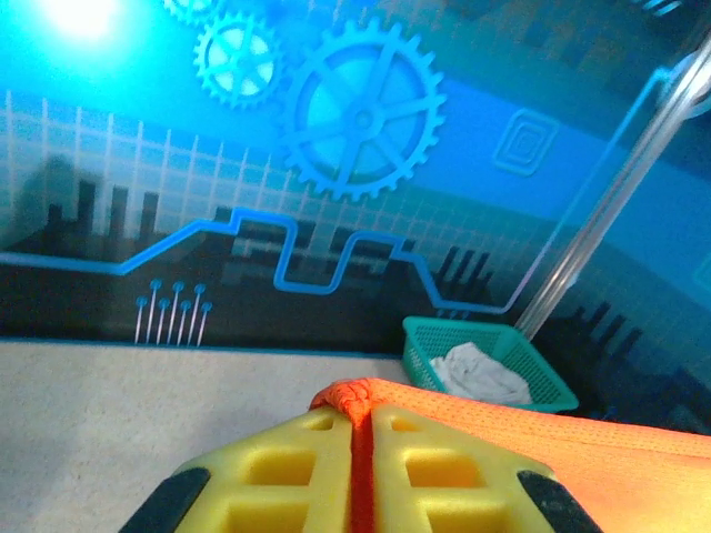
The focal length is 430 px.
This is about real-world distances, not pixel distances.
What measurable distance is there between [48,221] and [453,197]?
679mm

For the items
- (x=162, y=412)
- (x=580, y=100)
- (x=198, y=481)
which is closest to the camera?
(x=198, y=481)

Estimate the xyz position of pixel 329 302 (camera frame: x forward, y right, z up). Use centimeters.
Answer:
(88.8, -5.3, -7.5)

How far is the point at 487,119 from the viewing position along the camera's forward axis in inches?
30.07

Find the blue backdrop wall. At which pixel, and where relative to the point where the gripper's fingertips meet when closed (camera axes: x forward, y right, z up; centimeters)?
(356, 122), offset (60.4, 0.0, 26.5)

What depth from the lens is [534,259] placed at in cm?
99.6

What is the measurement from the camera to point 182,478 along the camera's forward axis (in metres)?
0.062

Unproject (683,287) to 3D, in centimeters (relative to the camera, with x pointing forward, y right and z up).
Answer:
(80.3, 61.6, -4.0)

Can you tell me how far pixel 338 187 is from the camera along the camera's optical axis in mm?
751

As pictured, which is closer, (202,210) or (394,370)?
(202,210)

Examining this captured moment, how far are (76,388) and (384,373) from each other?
578 millimetres

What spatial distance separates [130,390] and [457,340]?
2.310ft

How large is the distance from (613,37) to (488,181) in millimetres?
317

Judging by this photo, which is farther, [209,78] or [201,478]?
[209,78]

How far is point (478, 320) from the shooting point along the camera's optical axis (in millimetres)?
1061

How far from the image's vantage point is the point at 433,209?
2.746 ft

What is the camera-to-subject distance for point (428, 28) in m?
0.648

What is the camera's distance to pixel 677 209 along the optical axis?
831mm
